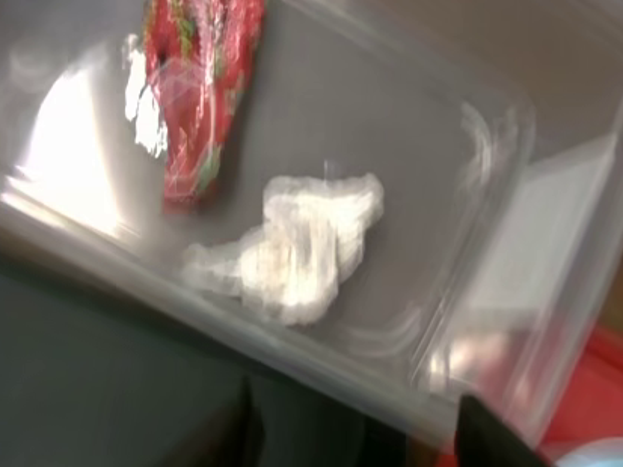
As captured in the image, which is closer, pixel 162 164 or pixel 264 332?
pixel 264 332

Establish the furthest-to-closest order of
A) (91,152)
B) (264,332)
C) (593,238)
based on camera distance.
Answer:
(91,152), (264,332), (593,238)

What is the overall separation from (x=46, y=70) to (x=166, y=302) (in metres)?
0.134

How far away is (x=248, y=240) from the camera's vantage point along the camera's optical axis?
0.827 feet

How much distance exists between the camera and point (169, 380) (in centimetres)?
23.7

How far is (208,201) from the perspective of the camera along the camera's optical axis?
0.255 meters

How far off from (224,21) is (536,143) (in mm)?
184

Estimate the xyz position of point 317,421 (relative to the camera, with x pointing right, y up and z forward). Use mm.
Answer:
(3, -93, 240)

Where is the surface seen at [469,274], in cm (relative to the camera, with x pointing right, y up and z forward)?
(8.7, -2.3, 26.1)

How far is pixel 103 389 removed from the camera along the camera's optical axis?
0.764ft

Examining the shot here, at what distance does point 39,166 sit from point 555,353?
0.244 m

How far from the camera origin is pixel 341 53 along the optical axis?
279mm

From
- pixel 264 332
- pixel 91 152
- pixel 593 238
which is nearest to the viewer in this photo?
pixel 593 238

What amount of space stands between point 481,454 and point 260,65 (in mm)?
243

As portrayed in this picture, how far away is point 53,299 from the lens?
0.238 meters

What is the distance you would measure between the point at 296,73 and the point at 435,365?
6.88 inches

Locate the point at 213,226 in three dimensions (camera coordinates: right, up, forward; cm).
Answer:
(-4.9, 0.3, 25.3)

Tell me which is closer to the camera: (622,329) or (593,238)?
(593,238)

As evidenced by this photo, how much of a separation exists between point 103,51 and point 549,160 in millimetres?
242

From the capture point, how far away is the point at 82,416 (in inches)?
9.04

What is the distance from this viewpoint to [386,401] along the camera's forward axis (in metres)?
0.243

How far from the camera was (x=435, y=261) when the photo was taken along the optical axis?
0.262 meters
